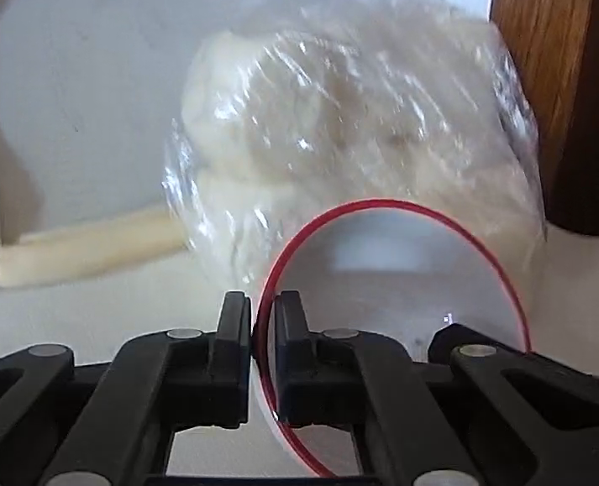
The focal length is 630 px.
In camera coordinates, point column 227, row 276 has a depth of 0.316 meters.
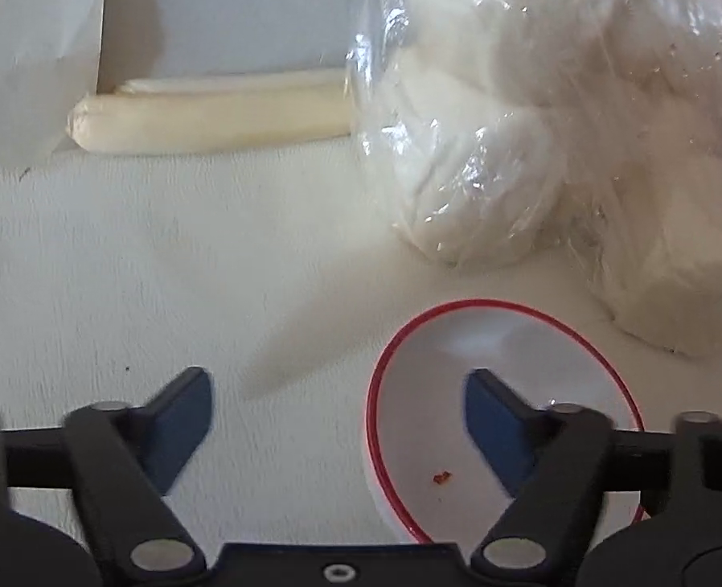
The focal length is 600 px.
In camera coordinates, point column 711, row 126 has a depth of 0.173 meters.
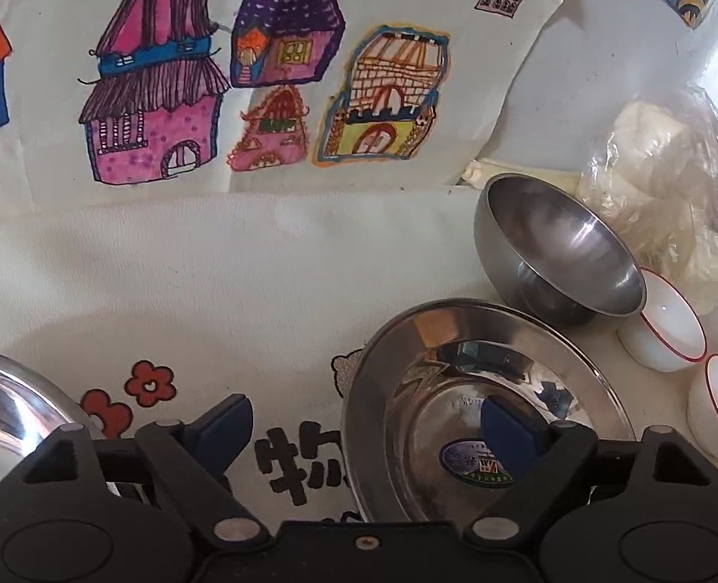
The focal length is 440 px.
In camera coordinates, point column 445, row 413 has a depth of 0.203 meters.
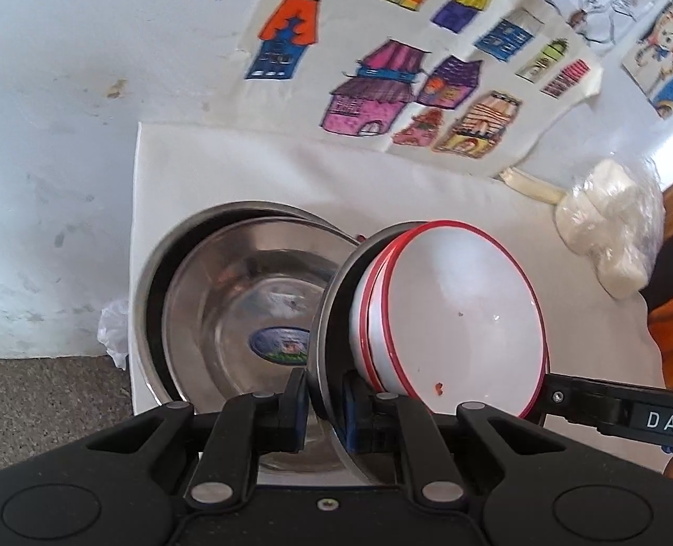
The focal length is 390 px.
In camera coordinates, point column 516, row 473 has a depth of 0.061 meters.
